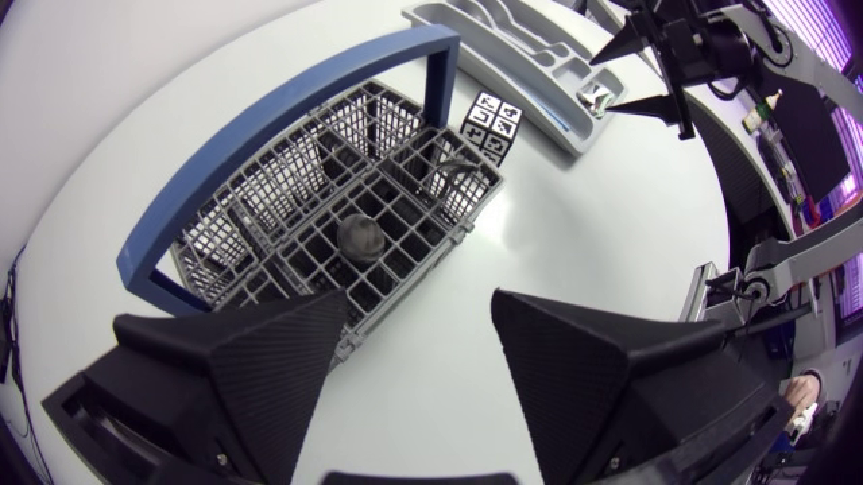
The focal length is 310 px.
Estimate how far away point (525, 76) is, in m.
0.43
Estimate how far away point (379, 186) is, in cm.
20.5
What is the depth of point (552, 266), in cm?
32.3
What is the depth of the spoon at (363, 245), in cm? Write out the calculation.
Actual size ~ 3.0 cm
Endpoints: (345, 220), (375, 261)
Size in the image = sqrt((375 - 345)**2 + (261 - 220)**2) = 51 px
Distance = focal length * actual size / size in the image = 310 * 3.0 / 51 = 18.2 cm
